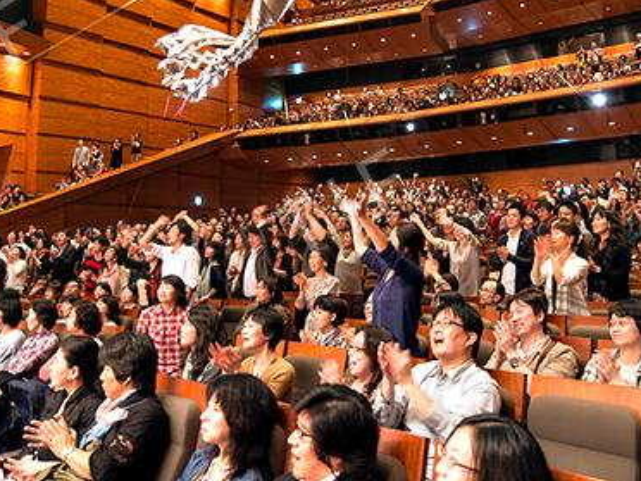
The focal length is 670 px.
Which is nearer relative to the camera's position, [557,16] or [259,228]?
[259,228]

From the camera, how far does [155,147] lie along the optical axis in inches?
639

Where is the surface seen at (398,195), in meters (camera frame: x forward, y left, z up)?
(11.47, -1.36, 0.78)

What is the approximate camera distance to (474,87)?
15457 mm

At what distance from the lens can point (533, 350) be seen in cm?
267

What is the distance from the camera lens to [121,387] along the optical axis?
2.26m

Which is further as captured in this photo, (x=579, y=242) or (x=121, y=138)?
(x=121, y=138)

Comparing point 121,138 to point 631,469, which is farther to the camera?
point 121,138

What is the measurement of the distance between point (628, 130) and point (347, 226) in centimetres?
1017

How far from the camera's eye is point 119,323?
14.2 feet

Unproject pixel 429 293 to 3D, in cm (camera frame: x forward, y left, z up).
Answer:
(514, -84, -41)

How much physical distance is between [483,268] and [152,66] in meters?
11.9

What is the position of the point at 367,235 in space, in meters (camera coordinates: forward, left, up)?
(2.94, -0.21, 0.03)

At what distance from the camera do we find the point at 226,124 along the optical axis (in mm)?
18252

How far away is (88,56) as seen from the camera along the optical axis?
14637 millimetres

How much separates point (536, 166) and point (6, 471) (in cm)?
1516

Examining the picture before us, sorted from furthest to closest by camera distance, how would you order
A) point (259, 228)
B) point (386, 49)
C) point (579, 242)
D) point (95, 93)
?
point (386, 49), point (95, 93), point (259, 228), point (579, 242)

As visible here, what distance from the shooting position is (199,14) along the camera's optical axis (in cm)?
1722

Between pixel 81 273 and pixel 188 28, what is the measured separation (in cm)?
391

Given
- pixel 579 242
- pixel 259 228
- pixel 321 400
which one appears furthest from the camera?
pixel 259 228

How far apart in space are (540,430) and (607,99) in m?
12.4

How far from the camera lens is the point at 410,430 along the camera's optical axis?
6.99ft

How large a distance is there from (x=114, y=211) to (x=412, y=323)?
12309 millimetres
